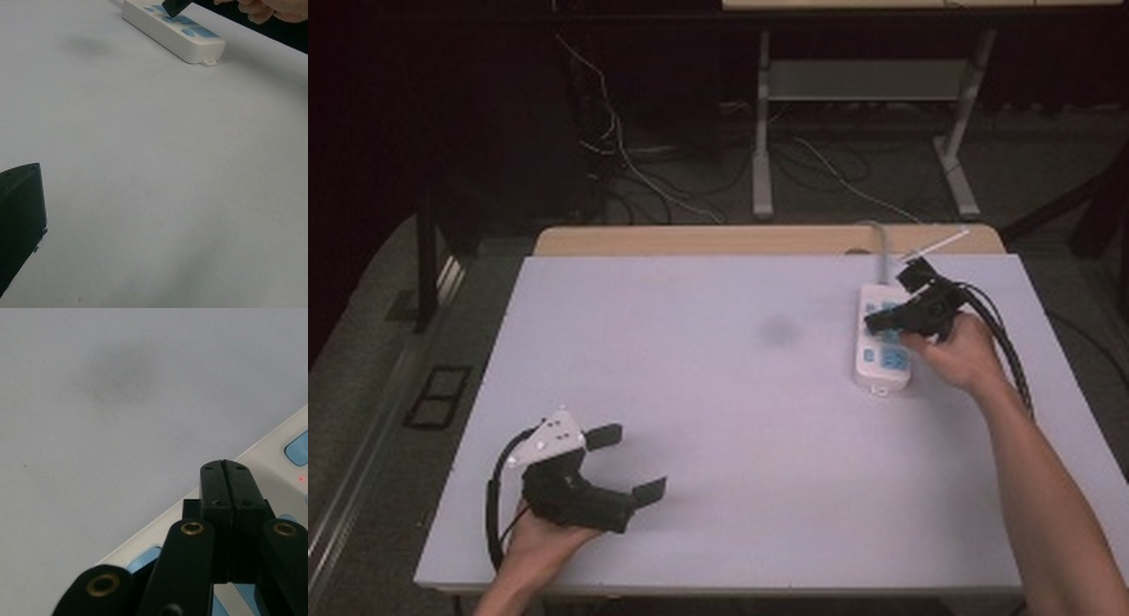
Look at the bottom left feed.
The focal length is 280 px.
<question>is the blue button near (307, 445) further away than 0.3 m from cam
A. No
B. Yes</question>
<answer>A.</answer>
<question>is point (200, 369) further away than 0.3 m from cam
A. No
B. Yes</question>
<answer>A.</answer>
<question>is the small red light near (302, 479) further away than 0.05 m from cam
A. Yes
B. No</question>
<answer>A.</answer>
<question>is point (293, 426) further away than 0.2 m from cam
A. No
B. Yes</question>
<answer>A.</answer>
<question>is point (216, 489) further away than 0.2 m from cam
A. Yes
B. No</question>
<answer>B.</answer>
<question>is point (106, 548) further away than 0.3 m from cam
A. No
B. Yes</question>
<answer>A.</answer>
